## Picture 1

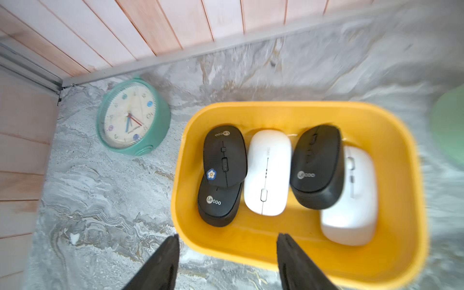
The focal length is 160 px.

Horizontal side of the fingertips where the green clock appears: left
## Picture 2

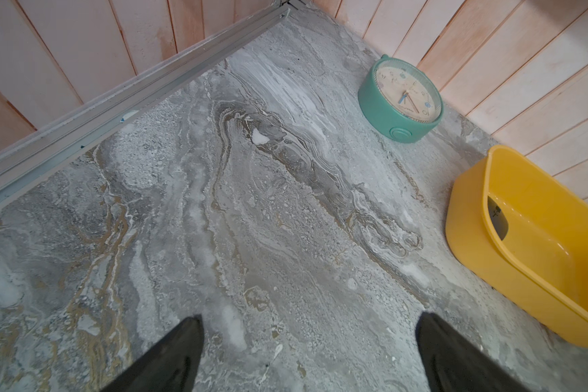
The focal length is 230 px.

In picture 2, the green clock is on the right.
